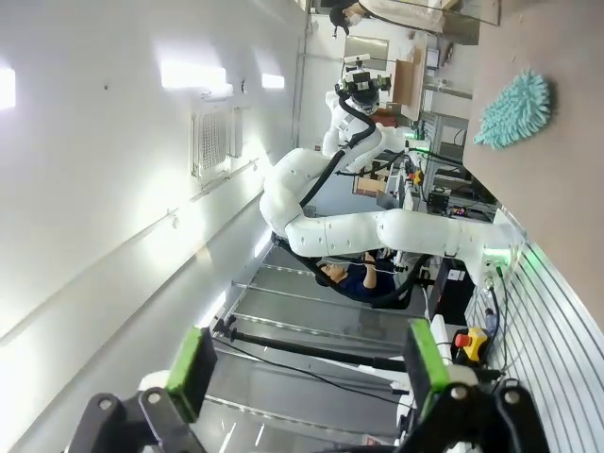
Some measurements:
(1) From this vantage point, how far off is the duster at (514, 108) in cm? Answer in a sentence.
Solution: The duster at (514, 108) lies at roughly 53 centimetres from the camera.
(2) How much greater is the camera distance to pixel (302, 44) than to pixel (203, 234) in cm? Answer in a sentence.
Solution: The depth gap between pixel (203, 234) and the farther pixel (302, 44) is 179 centimetres.
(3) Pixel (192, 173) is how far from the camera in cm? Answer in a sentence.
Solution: The camera's distance to pixel (192, 173) comes out to 293 centimetres.
